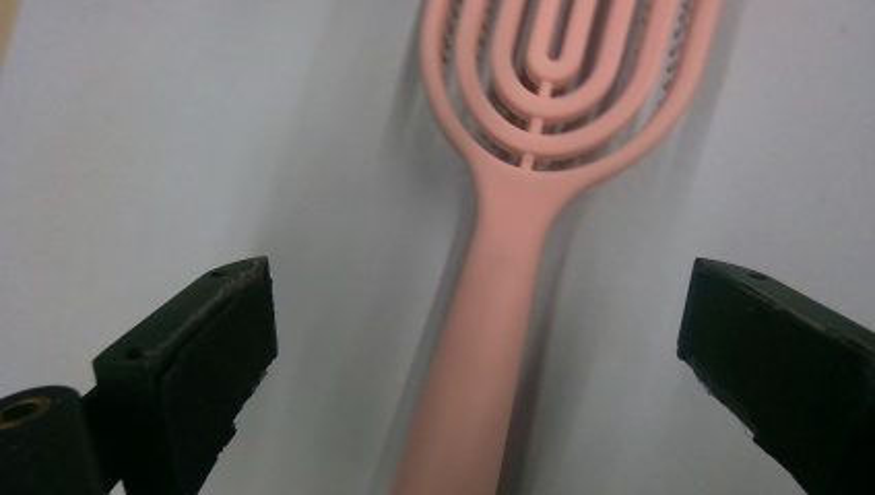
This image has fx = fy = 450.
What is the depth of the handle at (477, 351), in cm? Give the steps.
Real size ≈ 2.3 cm
Edges: (439, 340), (518, 363)
Apparent size = √((518 − 439)² + (363 − 340)²) = 82 px
Distance from the camera = focal length × real size ÷ apparent size = 450 × 2.3 ÷ 82 = 12.6 cm
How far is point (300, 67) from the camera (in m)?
0.173
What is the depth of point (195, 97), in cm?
18.5
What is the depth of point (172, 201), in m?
0.185
